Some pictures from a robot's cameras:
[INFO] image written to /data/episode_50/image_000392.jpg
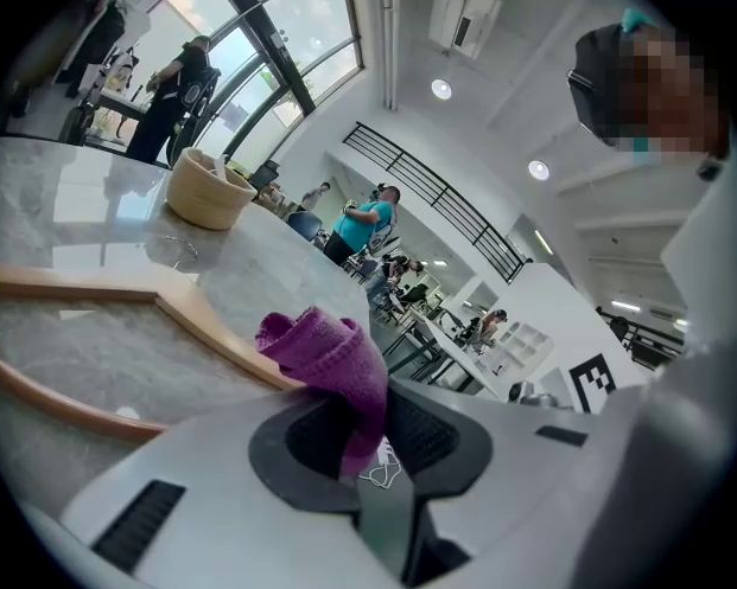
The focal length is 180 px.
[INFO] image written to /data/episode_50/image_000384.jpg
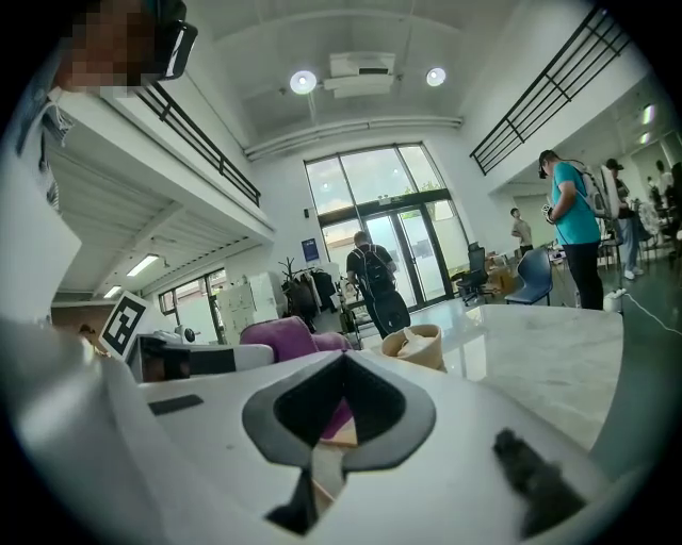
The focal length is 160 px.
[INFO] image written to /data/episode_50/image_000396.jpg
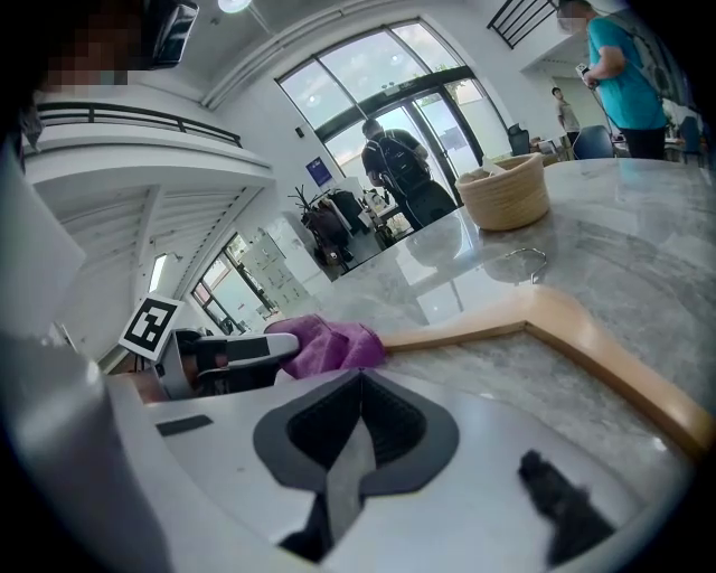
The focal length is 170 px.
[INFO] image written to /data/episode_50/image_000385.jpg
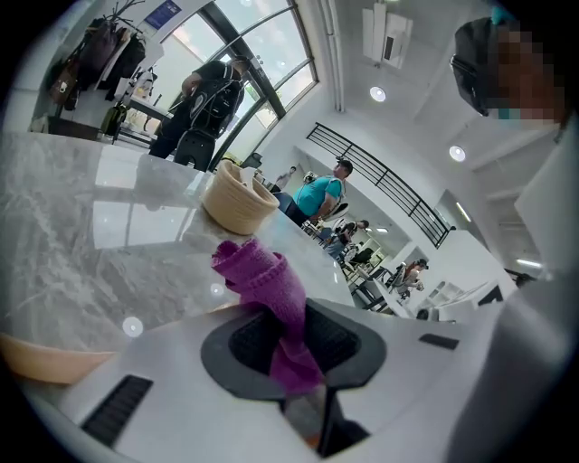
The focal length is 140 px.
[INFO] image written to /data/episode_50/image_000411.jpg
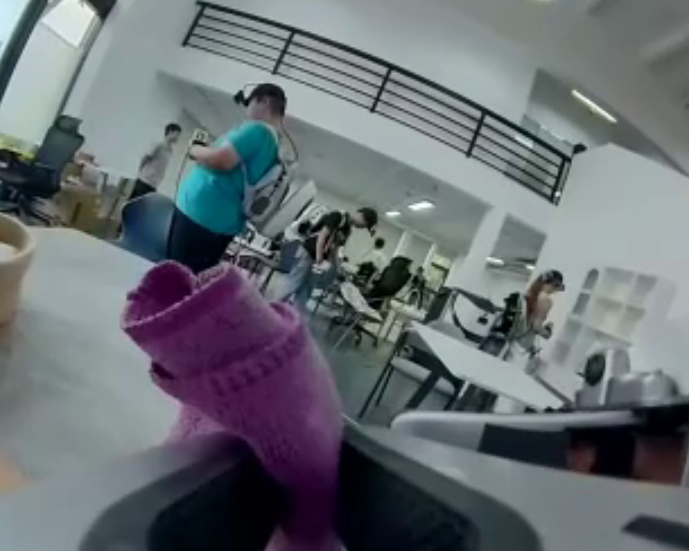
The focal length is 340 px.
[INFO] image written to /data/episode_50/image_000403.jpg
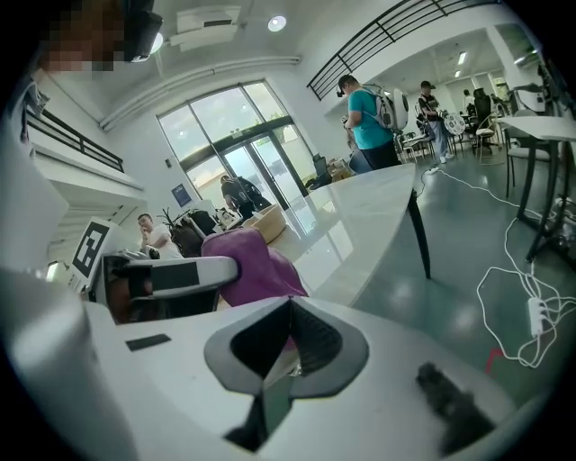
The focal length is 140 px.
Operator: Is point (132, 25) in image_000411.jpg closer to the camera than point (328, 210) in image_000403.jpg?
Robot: no
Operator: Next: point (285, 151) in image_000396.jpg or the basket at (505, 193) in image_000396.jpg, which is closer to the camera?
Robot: the basket at (505, 193) in image_000396.jpg
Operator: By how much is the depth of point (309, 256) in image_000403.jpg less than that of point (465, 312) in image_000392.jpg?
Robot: 674.4cm
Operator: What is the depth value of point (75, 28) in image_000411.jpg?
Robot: 247.2cm
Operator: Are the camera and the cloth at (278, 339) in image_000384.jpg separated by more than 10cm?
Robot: yes
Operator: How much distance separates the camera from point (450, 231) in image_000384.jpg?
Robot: 345.4cm
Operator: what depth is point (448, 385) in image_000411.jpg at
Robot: 211.6cm
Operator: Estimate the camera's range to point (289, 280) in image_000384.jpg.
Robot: 250.7cm
